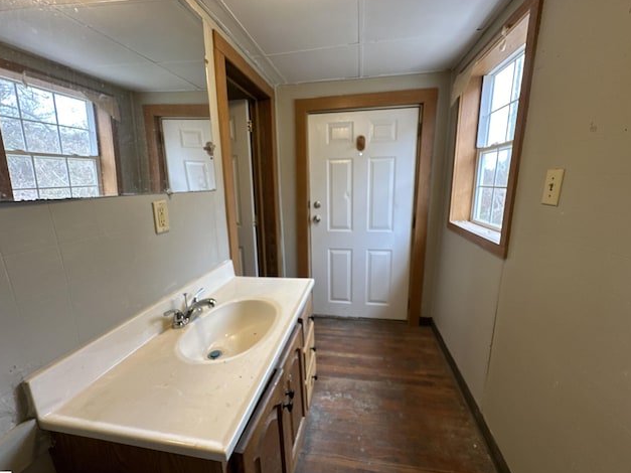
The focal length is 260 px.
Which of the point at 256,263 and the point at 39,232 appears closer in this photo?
the point at 39,232

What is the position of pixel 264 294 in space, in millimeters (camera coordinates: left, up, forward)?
(244, -274, 1248)

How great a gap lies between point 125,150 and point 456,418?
2.00 meters

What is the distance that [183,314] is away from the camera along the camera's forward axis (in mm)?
1006

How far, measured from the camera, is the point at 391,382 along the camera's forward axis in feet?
5.67

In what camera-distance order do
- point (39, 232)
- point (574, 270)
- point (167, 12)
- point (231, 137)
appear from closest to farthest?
point (39, 232), point (574, 270), point (167, 12), point (231, 137)

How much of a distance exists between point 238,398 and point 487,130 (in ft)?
6.67

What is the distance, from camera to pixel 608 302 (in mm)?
720

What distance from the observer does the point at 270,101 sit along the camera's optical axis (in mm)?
2152

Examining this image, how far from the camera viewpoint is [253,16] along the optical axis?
1.28m

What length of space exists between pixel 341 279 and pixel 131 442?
6.67ft

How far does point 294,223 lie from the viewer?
2.42 m

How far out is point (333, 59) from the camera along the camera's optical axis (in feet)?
5.83

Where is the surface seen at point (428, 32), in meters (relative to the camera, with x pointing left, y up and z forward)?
(-0.63, 1.14, 1.47)

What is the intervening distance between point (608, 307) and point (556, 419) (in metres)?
0.46

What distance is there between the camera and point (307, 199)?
7.72 feet

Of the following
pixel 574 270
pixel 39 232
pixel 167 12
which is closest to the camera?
pixel 39 232

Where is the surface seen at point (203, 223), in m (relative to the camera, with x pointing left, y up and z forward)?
(0.54, 0.06, 1.28)

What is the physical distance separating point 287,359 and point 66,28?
1.16m

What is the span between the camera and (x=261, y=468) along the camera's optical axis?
721mm

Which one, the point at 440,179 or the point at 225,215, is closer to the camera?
the point at 225,215

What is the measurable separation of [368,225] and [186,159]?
159 cm

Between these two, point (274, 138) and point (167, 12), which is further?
point (274, 138)
